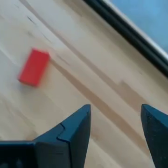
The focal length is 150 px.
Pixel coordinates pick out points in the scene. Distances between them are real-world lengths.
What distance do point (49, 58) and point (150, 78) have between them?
0.198m

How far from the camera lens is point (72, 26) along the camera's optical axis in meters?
0.307

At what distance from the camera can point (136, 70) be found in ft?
0.961

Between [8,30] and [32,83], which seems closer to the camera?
[32,83]

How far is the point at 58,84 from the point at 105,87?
84mm

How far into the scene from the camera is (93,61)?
0.291m

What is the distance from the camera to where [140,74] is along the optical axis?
0.957 feet

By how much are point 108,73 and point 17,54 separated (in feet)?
0.548

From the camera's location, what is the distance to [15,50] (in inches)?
11.23

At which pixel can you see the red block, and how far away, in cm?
(34, 67), 26.5 cm

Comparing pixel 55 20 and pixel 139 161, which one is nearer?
pixel 139 161

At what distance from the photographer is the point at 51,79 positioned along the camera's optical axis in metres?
0.277

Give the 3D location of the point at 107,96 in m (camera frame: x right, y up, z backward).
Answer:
(0.044, -0.023, -0.276)

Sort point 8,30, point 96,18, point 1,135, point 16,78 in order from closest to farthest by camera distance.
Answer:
point 1,135 → point 16,78 → point 8,30 → point 96,18

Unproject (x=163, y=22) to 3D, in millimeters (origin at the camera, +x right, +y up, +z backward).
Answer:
(645, 502, -1160)

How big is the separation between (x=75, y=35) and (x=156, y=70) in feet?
0.587

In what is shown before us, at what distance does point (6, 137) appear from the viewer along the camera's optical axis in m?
0.249

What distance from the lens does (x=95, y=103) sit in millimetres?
271
